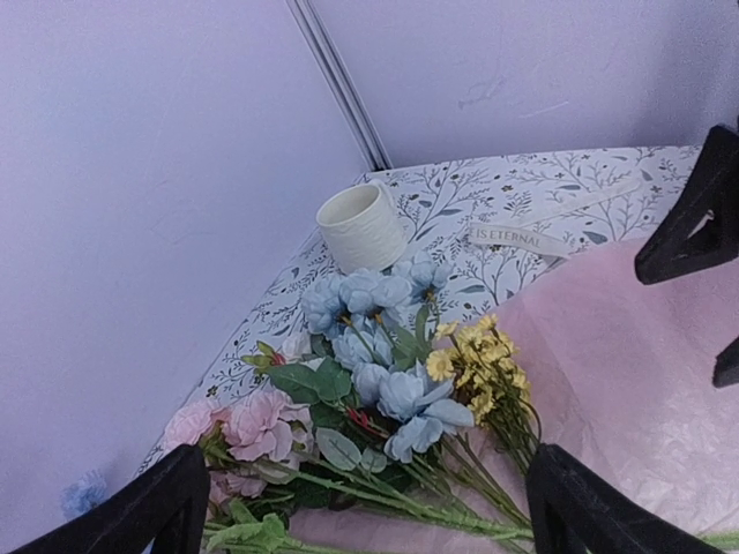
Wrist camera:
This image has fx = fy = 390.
Can you tell me whether pixel [495, 420] or pixel [639, 55] is closer to the camera?
A: pixel [639, 55]
B: pixel [495, 420]
=> B
Can you tell me whether pixel [471, 55] or pixel [71, 180] is closer to the camera?
A: pixel [471, 55]
B: pixel [71, 180]
=> B
Can you tell me whether pixel [432, 91] or pixel [131, 346] is closer to the camera?
A: pixel [432, 91]
B: pixel [131, 346]
=> B
Estimate the distance from the camera to pixel [460, 506].
A: 3.9 inches
B: 2.5 inches
C: 9.1 inches
D: 5.9 inches
=> C
Tell me the distance between pixel [432, 91] and pixel [639, 55].
A: 29.4 inches
B: 42.4 inches
C: 14.1 inches
D: 20.4 inches
=> C
